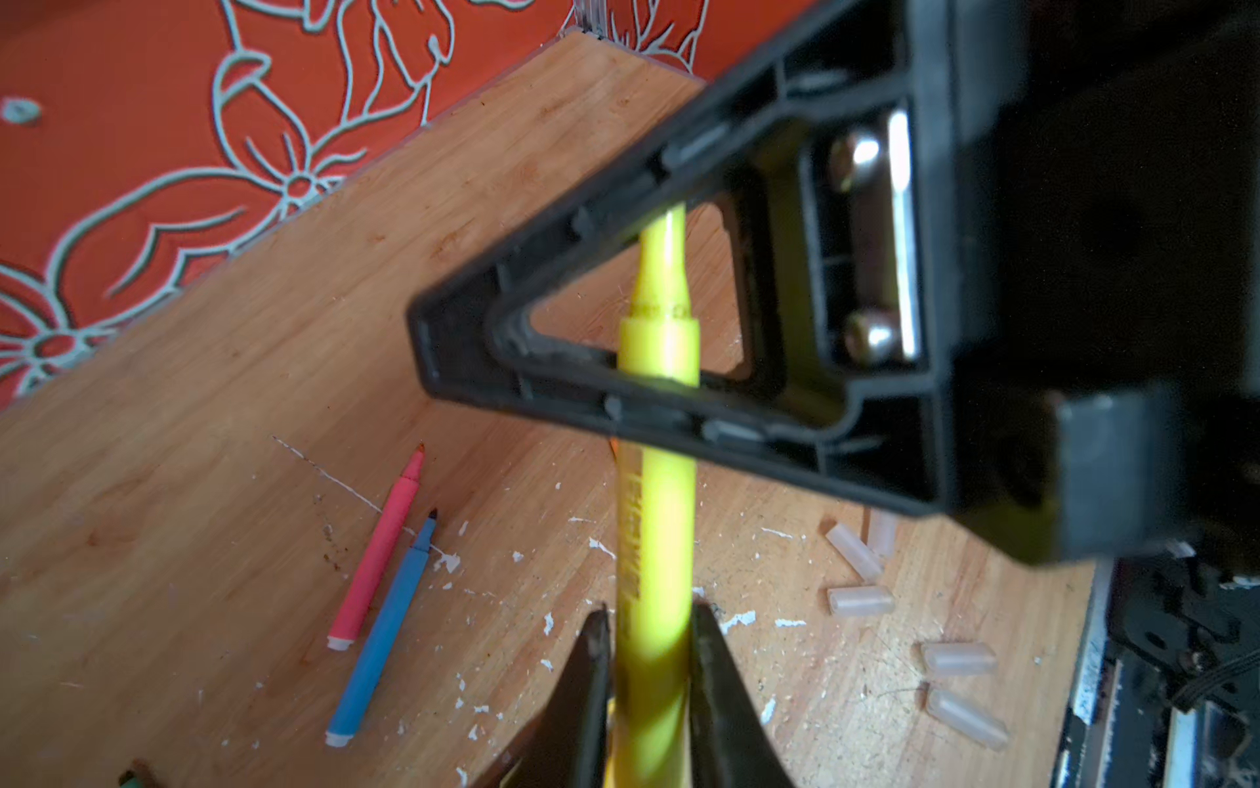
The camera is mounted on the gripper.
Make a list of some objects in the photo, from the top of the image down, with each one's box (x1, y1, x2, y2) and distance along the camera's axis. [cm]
1. pink marker: [327, 444, 425, 651], 26.5 cm
2. blue marker: [326, 510, 437, 747], 24.4 cm
3. translucent plastic tube: [826, 523, 883, 584], 28.4 cm
4. translucent plastic tube: [828, 586, 894, 617], 27.3 cm
5. translucent plastic tube: [921, 642, 998, 679], 25.8 cm
6. translucent plastic tube: [926, 685, 1010, 751], 24.5 cm

